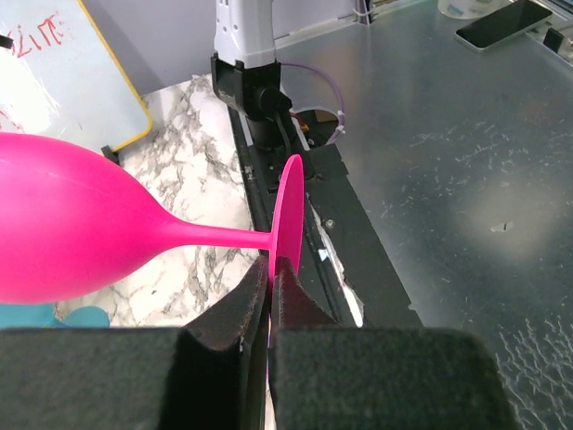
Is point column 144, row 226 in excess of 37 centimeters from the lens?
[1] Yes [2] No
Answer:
[2] No
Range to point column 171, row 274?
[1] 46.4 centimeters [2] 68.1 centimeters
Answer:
[1] 46.4 centimeters
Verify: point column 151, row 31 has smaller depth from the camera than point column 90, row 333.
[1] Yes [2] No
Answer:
[2] No
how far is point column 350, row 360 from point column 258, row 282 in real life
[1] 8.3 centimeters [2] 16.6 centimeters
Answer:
[1] 8.3 centimeters
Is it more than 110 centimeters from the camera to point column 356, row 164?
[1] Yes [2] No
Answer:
[2] No
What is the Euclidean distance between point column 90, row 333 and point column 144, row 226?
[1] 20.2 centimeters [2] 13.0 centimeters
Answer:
[2] 13.0 centimeters
